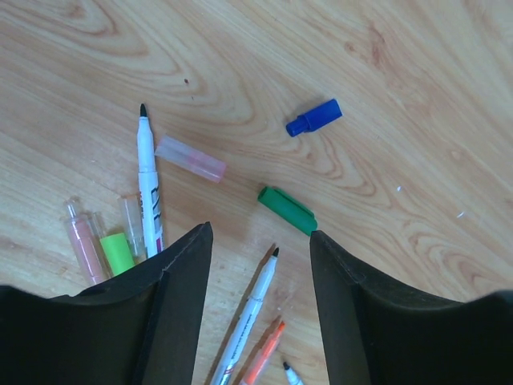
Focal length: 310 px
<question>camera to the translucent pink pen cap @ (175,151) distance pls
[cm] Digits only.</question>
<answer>16.9</answer>
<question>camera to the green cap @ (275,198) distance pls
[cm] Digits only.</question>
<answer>18.9</answer>
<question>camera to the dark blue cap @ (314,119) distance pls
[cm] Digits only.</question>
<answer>18.6</answer>
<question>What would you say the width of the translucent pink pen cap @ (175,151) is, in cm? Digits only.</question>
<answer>1.2</answer>
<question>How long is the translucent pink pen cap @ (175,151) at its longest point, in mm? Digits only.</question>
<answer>38</answer>
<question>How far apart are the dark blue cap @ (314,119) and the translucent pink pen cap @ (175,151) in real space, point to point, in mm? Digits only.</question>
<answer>83</answer>
